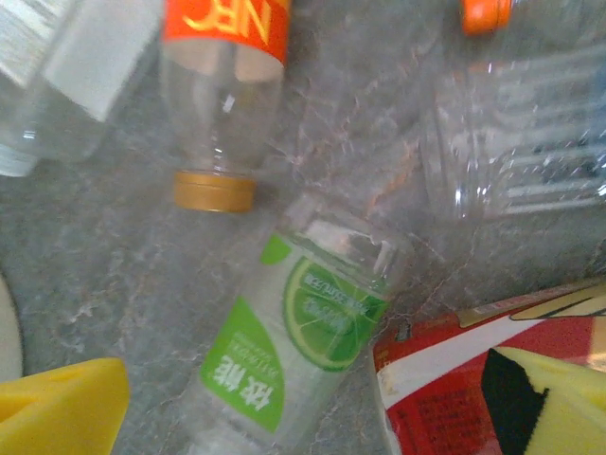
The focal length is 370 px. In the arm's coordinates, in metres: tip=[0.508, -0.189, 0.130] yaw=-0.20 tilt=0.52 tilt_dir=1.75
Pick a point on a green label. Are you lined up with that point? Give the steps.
Green label: pixel (240, 370)
Going straight down, the gripper lands at: (331, 321)
Offset right in the image ≈ -0.039 m
Offset up in the image ≈ -0.021 m
Image right, in the arm's axes = (cos(yaw), sin(yaw)) = (cos(-0.20), sin(-0.20)) = (0.980, -0.199)
Image up, in the arm's axes = (-sin(yaw), cos(yaw)) = (0.199, 0.980)
Move = offset right * image right + offset up * image up = -0.039 * (0.980, -0.199) + (-0.021) * (0.199, 0.980) = (-0.042, -0.013) m
Goal = tip + move = (0.508, -0.189) + (-0.042, -0.013) = (0.466, -0.202) m
Length of the move = sqrt((-0.042)^2 + (-0.013)^2) = 0.044 m
Lined up (within 0.02 m)? 0.044 >= 0.02, so no
